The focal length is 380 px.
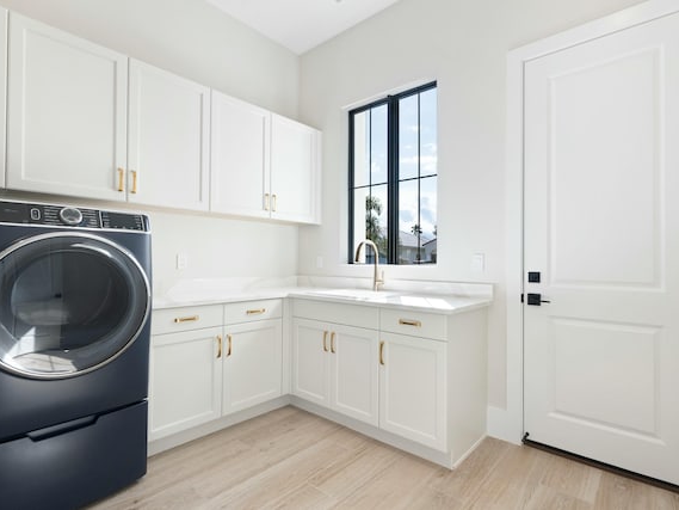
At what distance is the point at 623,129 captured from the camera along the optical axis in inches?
73.9

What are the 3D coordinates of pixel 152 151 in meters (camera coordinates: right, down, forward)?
(-1.13, -0.63, 2.34)

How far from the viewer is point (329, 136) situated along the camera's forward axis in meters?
3.36

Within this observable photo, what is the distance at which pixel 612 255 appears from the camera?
190 centimetres

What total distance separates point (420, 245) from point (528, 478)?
1585mm

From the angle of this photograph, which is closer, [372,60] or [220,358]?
[220,358]

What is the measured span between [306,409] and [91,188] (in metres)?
1.96

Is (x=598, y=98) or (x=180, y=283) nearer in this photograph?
(x=598, y=98)

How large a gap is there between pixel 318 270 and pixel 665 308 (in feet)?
7.96

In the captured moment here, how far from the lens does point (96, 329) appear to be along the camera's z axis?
172 cm

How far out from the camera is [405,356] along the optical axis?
83.3 inches

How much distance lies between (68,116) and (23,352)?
1.21 m

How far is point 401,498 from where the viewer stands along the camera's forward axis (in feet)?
5.70

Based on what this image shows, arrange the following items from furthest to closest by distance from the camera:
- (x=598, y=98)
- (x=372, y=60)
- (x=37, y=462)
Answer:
(x=372, y=60)
(x=598, y=98)
(x=37, y=462)

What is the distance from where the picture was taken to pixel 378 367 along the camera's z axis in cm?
224

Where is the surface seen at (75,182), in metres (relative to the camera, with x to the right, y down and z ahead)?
(-1.39, -0.38, 2.05)

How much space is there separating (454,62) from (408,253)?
137 centimetres

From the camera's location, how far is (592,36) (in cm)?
195

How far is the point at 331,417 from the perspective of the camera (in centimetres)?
258

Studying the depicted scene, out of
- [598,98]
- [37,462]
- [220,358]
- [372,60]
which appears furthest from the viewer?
[372,60]

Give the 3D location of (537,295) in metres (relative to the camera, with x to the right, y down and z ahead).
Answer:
(1.15, 0.24, 2.14)

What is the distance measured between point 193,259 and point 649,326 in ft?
9.17
